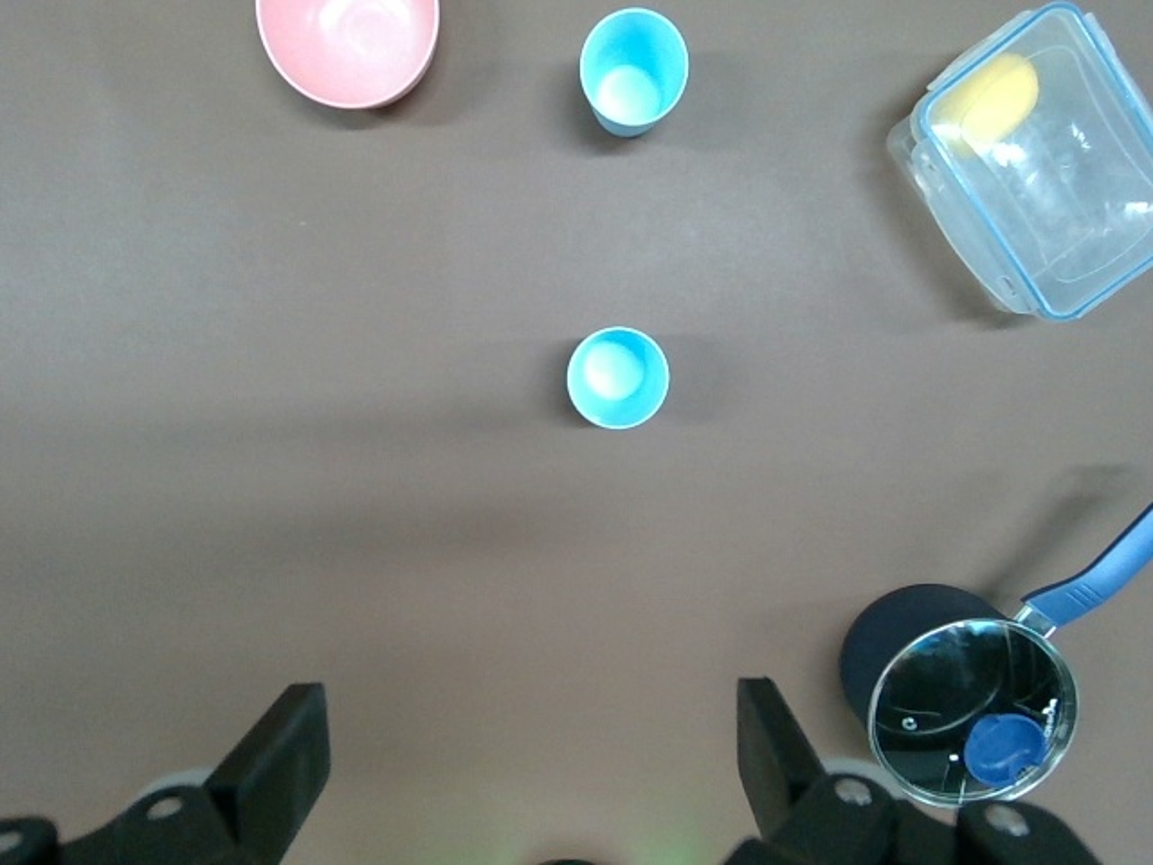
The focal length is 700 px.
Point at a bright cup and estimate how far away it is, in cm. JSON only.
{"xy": [635, 54], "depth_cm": 54.5}
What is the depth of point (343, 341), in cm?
60.6
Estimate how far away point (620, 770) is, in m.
0.677
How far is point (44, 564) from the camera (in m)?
0.646
